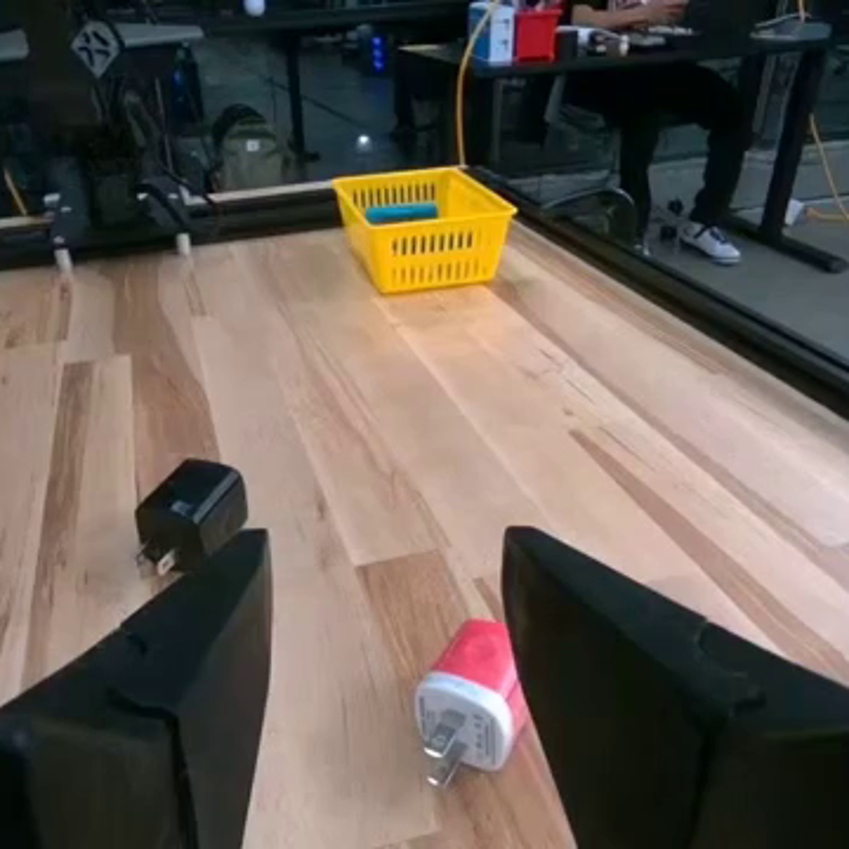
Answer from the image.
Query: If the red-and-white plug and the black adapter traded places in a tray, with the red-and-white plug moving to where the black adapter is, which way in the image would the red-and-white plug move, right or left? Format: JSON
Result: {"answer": "left"}
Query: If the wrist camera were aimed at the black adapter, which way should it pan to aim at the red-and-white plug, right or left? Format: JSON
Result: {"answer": "right"}
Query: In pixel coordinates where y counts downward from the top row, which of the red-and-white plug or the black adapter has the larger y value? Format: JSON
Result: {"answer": "the red-and-white plug"}
